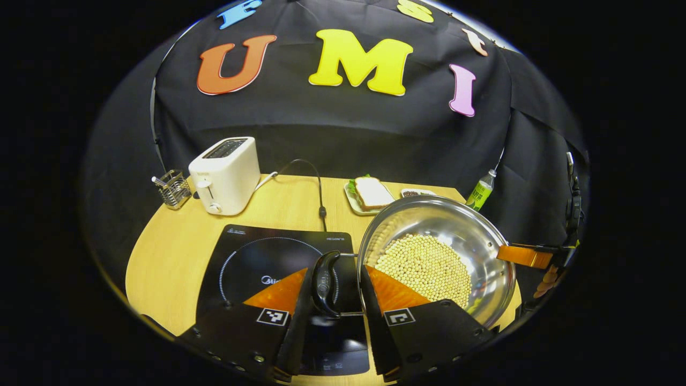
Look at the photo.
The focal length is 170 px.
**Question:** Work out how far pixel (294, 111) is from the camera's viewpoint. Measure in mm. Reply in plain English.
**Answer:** The camera is 497 mm from pixel (294, 111).

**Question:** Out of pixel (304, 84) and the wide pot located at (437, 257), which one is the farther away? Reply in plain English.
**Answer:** I'd go with pixel (304, 84).

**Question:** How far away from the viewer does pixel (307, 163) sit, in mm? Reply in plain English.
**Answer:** Looks like 615 mm.

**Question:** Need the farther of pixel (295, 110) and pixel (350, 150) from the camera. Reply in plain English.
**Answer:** That would be pixel (350, 150).

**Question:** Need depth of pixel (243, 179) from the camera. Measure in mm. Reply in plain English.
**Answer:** About 379 mm.

